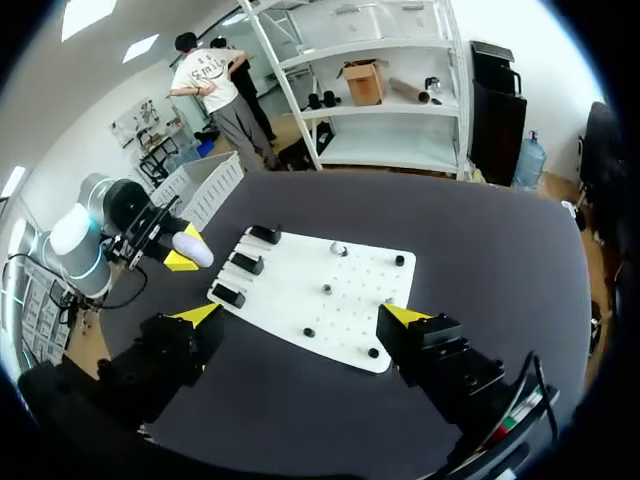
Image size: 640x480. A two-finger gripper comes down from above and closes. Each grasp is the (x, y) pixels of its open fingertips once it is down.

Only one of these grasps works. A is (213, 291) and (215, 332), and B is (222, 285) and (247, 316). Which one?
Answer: B

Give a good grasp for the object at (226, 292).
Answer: [[227, 311], [239, 288]]

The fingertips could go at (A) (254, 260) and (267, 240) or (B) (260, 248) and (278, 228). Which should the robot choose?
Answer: B

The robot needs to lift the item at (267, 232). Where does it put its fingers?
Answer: [[263, 246], [274, 228]]

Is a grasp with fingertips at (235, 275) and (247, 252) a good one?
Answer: Yes

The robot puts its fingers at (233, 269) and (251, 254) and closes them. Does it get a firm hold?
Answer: Yes

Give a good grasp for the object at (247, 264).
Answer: [[247, 284], [259, 252]]

